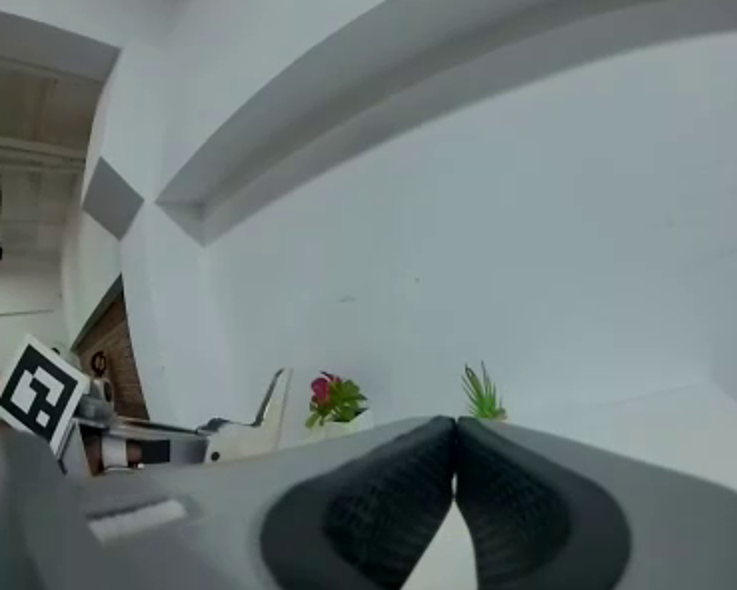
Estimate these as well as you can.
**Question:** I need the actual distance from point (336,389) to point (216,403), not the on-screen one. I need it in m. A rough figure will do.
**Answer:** 0.63

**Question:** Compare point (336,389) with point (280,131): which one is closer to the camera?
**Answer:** point (336,389)

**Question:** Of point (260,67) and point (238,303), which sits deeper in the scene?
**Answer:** point (238,303)

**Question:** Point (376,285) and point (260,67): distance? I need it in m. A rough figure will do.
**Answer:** 0.52

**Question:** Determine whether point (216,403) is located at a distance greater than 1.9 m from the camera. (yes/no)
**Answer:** no

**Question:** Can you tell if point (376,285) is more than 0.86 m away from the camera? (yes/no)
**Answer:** no

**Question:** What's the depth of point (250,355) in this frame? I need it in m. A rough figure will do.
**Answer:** 0.91

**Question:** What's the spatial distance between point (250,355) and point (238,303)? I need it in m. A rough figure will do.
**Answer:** 0.16

